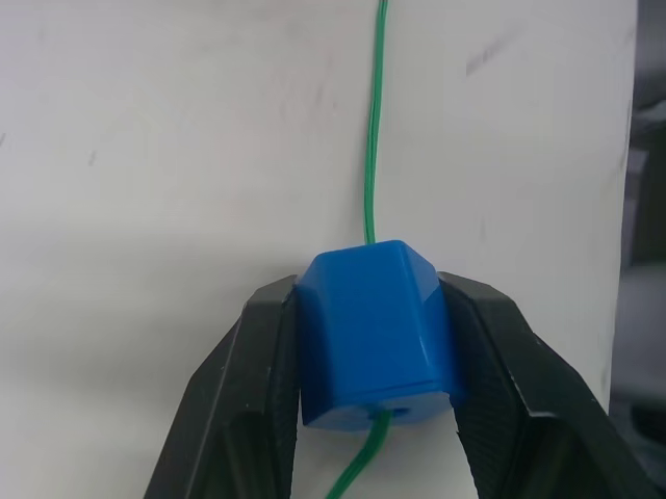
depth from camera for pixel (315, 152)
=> Around 12.9 cm
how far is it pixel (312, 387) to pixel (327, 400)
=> Around 0.5 cm
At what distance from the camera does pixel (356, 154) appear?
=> Around 12.8 cm
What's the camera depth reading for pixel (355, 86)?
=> Around 13.5 cm
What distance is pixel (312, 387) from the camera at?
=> Around 7.8 cm
